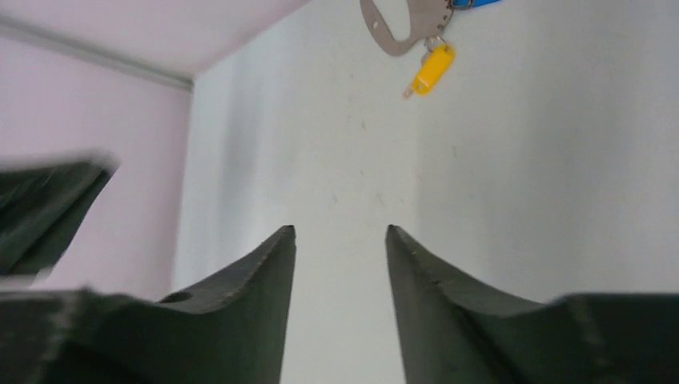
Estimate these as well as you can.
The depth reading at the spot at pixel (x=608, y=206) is 21.1cm.
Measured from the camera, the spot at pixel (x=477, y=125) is 27.8cm away.
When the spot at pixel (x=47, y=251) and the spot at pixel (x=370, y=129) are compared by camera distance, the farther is the spot at pixel (x=370, y=129).
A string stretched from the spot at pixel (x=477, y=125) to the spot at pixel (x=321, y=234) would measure 20.5cm.
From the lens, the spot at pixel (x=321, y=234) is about 39.7cm away.
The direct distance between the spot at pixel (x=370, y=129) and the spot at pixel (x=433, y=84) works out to 8.0cm.
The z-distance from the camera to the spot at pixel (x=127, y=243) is 71.8cm.
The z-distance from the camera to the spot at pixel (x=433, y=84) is 31.2cm.
